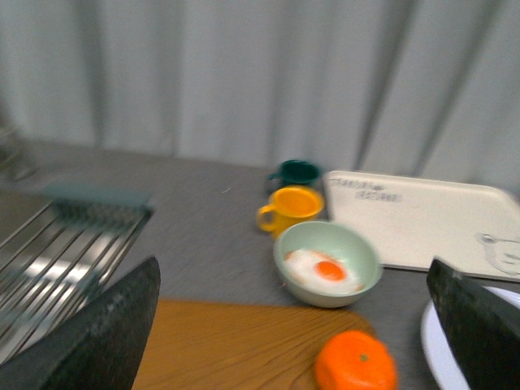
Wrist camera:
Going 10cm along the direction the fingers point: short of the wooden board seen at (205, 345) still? Yep.
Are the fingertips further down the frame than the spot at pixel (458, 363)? Nope.
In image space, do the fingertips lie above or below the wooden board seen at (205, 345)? Above.
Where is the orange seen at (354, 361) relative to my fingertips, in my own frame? 7.7cm to the right, 20.2cm down and 10.1cm forward.
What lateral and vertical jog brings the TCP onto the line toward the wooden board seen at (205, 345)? 6.8cm to the left and 24.4cm down.
